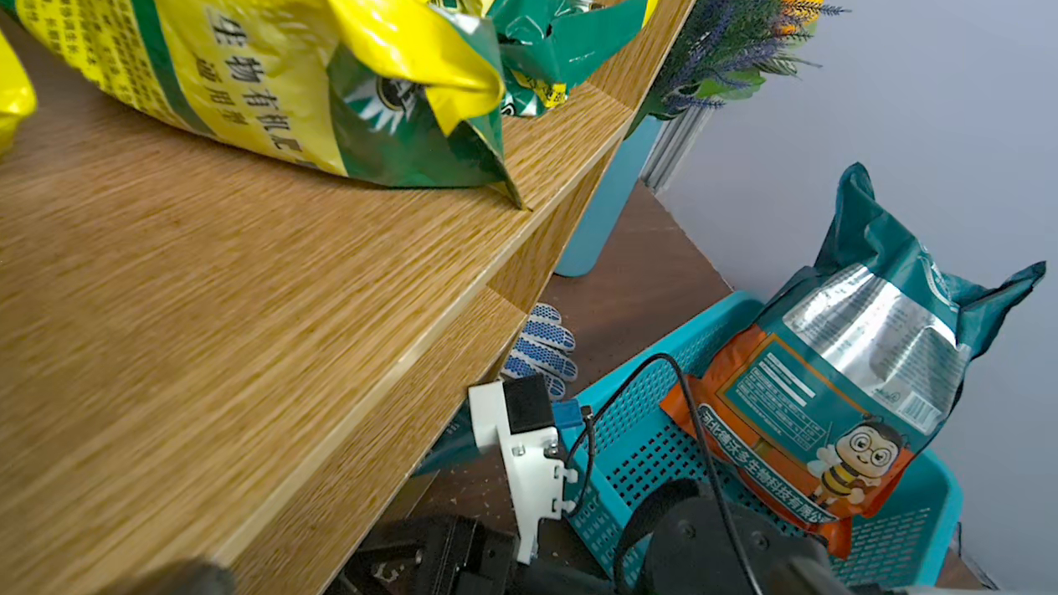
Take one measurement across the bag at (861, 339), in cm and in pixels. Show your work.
Real span: about 23.4 cm
Edges: (751, 491), (926, 251)
Apparent span = sqrt((926 - 751)^2 + (491 - 251)^2) = 297 px
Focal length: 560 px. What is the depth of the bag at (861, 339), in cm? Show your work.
Depth = focal length * real span / apparent span = 560 * 23.4 / 297 = 44.1 cm
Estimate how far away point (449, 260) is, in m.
0.156
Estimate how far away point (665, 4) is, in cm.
27.2
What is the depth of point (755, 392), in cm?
48.6
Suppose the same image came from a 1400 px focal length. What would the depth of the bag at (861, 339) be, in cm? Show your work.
Depth = focal length * real span / apparent span = 1400 * 23.4 / 297 = 110.3 cm
